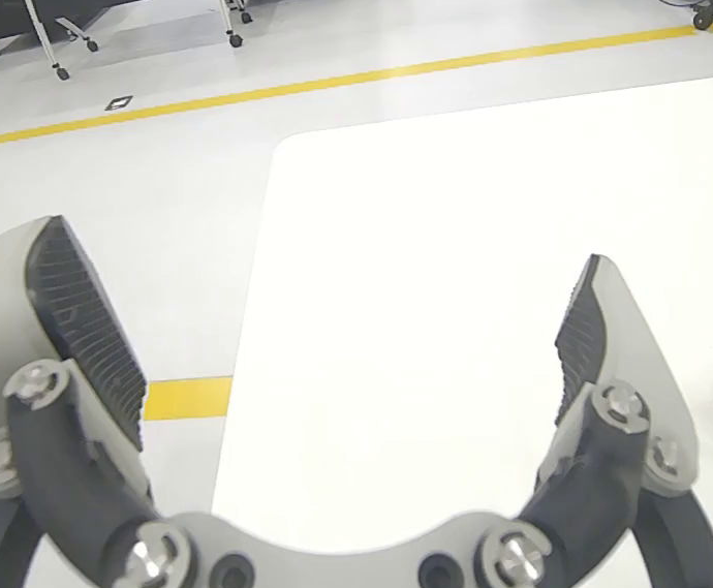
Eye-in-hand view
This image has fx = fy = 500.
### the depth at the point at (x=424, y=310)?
The depth is 35.4 centimetres.

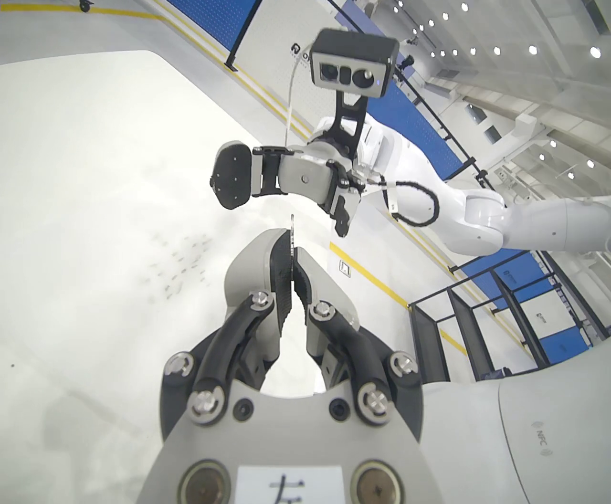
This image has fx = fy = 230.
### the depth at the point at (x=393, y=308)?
The depth is 204.8 centimetres.

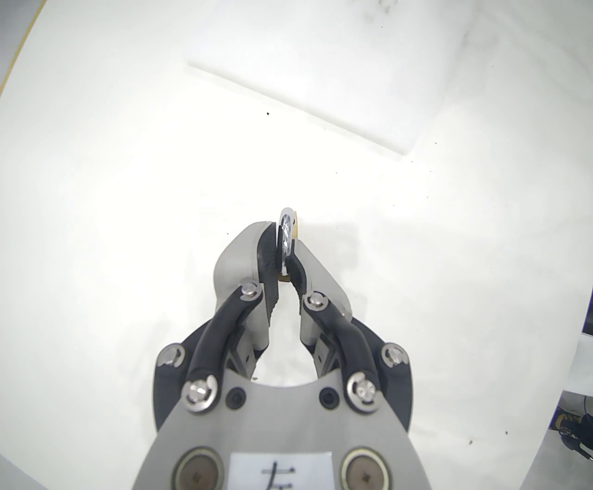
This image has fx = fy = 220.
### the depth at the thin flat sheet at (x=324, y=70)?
The depth is 17.0 centimetres.

